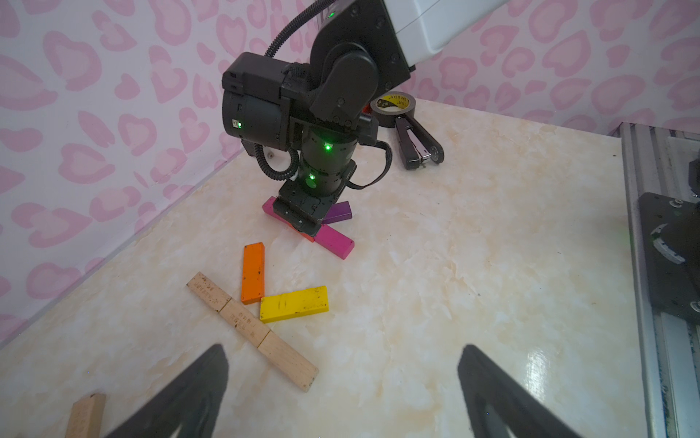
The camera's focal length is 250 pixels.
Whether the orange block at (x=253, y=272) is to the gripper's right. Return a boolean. false
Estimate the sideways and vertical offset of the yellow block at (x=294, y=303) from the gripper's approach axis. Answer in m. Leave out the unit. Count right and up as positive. [-0.065, -0.156]
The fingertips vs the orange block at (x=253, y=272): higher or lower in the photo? lower
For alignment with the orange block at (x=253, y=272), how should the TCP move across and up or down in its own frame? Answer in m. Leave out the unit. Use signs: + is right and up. [-0.131, -0.144]
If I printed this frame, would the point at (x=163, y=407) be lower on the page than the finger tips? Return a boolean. true
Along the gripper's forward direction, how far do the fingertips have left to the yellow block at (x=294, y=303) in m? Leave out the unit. 0.181
